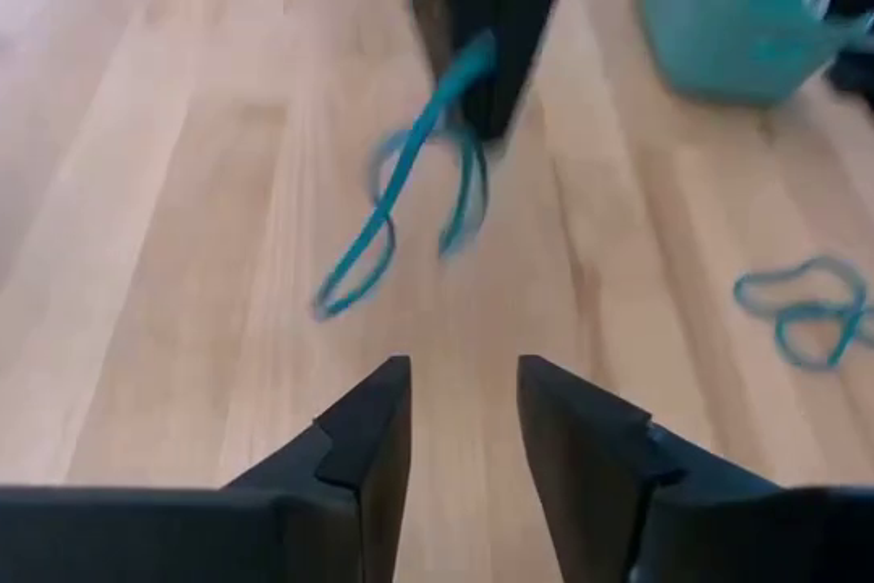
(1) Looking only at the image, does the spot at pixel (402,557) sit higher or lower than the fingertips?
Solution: lower
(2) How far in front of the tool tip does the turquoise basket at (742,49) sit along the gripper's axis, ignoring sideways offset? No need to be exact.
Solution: about 23 centimetres
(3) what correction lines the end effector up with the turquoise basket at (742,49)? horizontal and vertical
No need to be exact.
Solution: 17 centimetres right, then 9 centimetres up
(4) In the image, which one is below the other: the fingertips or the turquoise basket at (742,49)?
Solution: the fingertips
